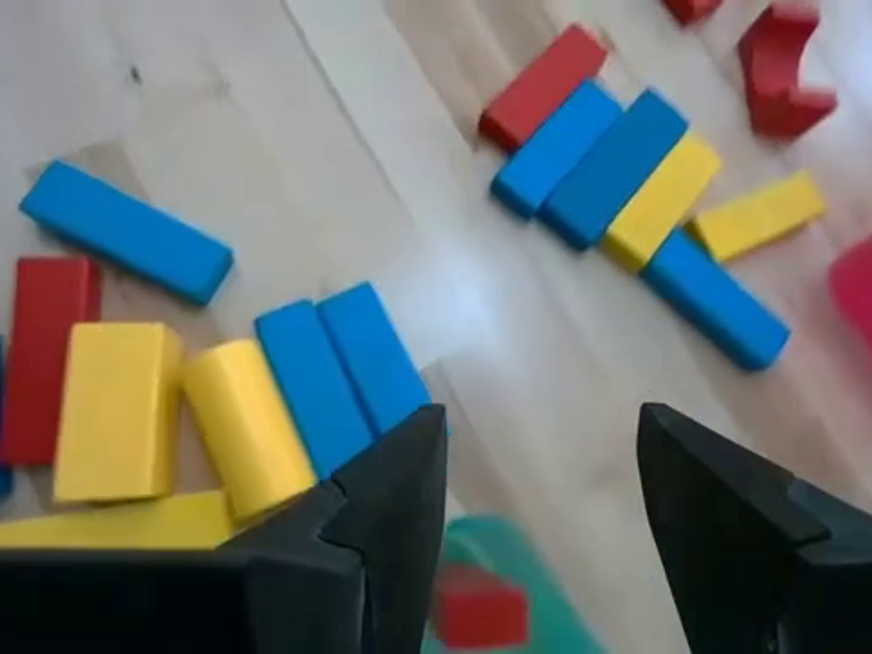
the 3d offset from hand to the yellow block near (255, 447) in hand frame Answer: left 9.1cm, down 5.6cm, forward 8.2cm
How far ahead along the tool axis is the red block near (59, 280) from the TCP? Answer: 11.3cm
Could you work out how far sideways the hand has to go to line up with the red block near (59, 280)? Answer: left 16.9cm
